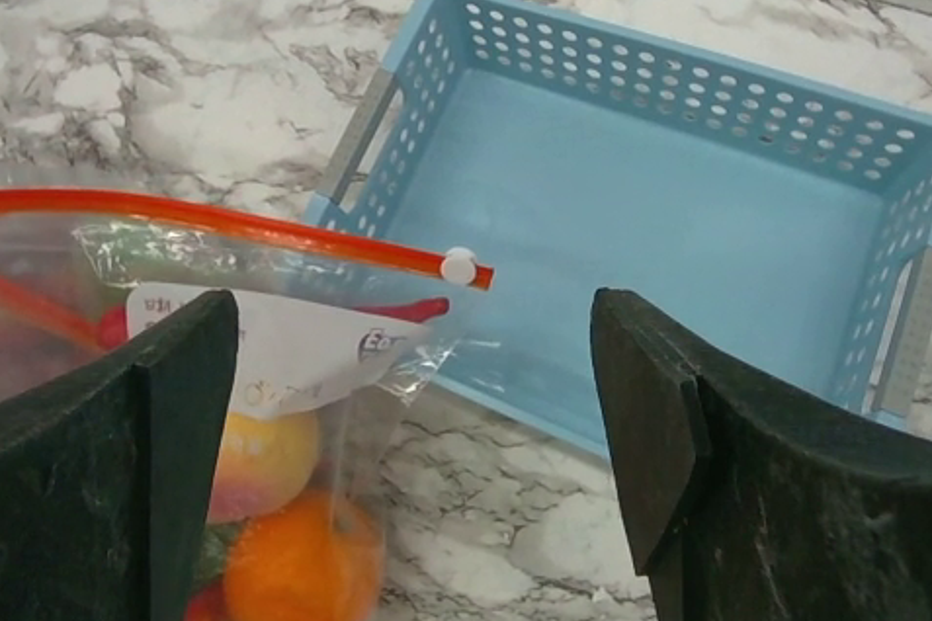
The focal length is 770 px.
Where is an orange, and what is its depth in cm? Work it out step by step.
Location: (303, 571)
Edges: (226, 563), (382, 576)
Size in the image = sqrt((382 - 226)^2 + (576 - 563)^2) = 157 px
Physical size: about 7.6 cm
Depth = focal length * physical size / size in the image = 770 * 7.6 / 157 = 37.3 cm
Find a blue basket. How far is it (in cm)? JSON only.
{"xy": [782, 209], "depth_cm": 44.4}
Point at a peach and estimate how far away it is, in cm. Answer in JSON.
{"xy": [270, 457], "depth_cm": 34.3}
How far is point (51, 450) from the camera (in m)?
0.077
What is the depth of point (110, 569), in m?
0.090
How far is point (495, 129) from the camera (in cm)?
49.3
